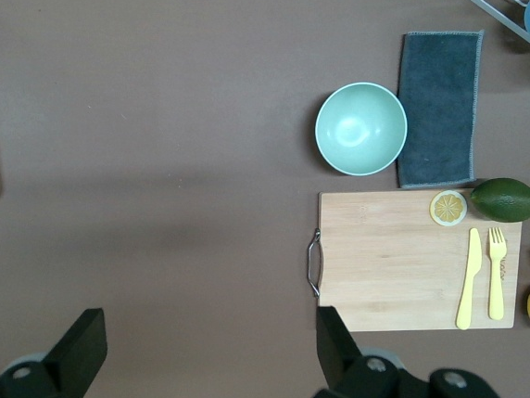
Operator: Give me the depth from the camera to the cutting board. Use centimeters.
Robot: About 58.5cm.
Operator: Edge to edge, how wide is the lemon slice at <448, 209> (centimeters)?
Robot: About 5.8cm.
